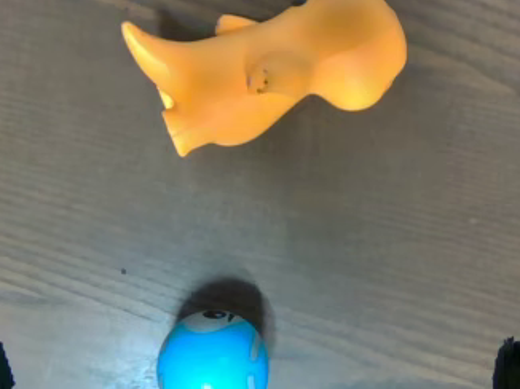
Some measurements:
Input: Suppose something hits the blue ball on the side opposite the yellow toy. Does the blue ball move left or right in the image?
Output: Right
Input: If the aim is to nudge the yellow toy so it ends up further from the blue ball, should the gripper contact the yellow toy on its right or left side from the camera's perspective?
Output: Left
